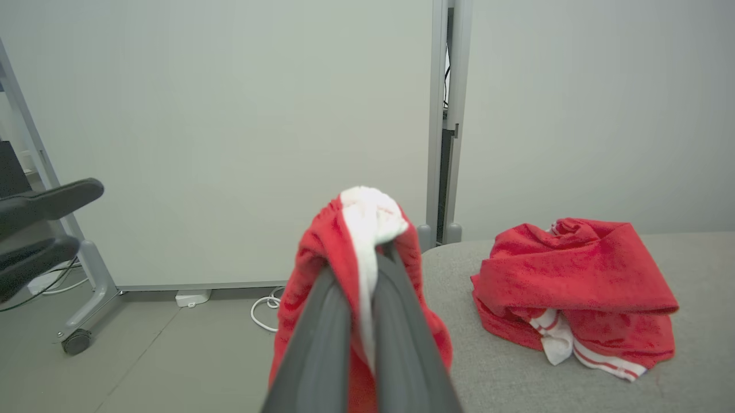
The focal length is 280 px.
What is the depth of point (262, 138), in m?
0.66
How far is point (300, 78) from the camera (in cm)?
60.4
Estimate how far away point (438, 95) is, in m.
0.62
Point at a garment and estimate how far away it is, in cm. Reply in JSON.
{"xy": [572, 296], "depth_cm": 21.8}
